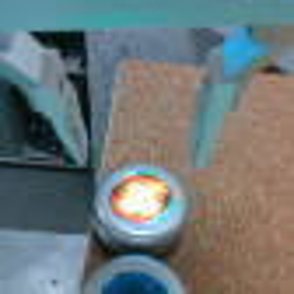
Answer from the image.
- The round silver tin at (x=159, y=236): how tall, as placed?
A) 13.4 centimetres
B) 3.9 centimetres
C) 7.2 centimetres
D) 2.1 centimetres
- B
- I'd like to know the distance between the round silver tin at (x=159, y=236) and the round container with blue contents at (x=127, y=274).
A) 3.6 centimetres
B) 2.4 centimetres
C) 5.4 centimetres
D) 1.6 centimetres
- A
